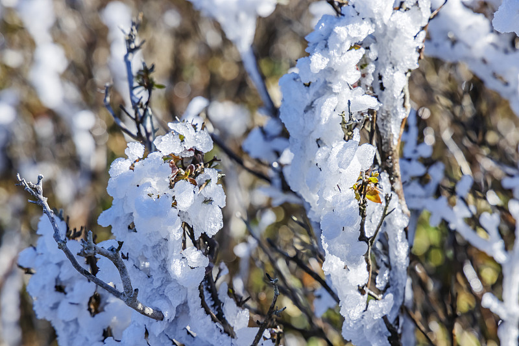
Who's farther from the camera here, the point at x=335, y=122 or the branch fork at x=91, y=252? the point at x=335, y=122
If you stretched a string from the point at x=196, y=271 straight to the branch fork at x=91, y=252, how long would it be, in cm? 7.2 cm
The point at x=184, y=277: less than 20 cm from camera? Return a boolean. false
